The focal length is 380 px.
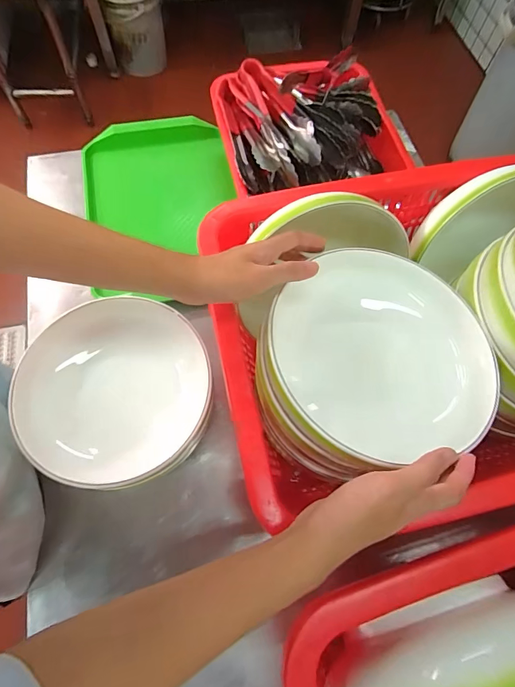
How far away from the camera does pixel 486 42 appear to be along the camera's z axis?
77.39 inches

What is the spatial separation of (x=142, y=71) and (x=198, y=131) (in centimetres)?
168.2

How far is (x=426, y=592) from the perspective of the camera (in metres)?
0.326

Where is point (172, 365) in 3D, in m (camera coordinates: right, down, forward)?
(-0.122, 0.031, 0.543)

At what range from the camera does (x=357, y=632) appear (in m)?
0.351

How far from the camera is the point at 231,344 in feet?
1.384

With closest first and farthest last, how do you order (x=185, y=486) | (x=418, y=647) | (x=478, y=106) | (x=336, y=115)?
(x=418, y=647)
(x=185, y=486)
(x=336, y=115)
(x=478, y=106)

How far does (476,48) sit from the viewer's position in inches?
80.25

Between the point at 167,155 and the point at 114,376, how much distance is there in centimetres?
51.2

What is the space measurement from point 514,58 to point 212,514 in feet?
5.710

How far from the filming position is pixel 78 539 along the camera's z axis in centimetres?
51.8

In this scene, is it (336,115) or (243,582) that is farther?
(336,115)

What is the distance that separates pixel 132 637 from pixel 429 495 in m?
0.240

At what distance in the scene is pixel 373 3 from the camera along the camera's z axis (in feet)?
6.704

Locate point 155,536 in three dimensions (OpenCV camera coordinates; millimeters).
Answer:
(-138, 260, 507)

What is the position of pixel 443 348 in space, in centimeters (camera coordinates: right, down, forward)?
(20.9, 0.5, 42.3)

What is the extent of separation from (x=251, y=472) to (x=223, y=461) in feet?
0.658

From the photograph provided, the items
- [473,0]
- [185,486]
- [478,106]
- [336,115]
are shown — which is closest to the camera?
[185,486]

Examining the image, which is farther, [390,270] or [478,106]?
[478,106]

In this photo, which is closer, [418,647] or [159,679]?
[159,679]

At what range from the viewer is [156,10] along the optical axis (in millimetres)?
1804

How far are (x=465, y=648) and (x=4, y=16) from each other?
2.524m

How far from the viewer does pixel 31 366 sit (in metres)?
0.489
